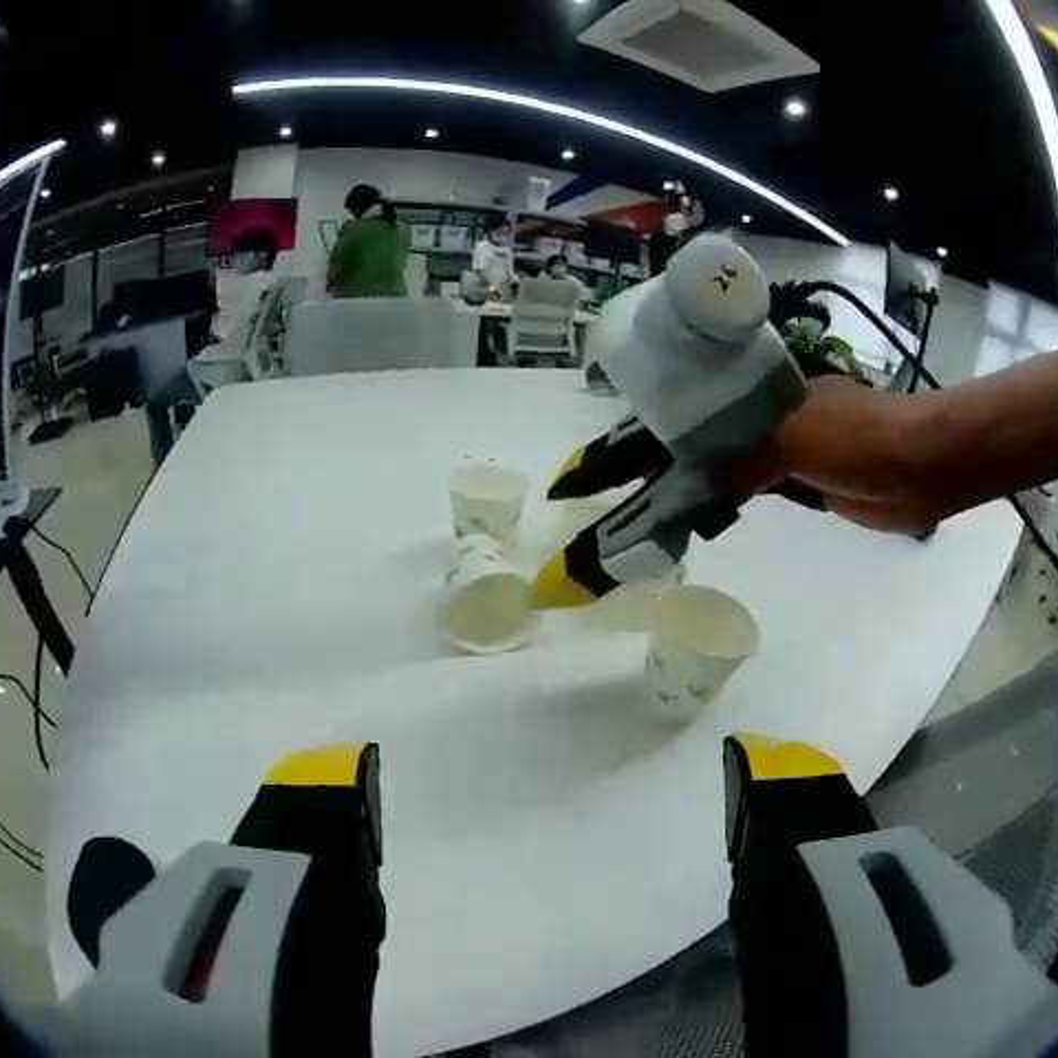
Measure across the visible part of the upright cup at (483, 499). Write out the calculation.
True size ~ 6.9 cm
Edges: (450, 490), (522, 511)
Apparent size = sqrt((522 - 450)**2 + (511 - 490)**2) = 75 px
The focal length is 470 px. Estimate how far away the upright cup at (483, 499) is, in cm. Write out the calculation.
Depth = focal length * true size / apparent size = 470 * 6.9 / 75 = 43.2 cm
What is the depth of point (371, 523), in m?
0.49
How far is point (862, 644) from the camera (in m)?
0.41
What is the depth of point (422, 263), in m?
2.47
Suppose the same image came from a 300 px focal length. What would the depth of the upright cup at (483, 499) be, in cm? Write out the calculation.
Depth = focal length * true size / apparent size = 300 * 6.9 / 75 = 27.6 cm
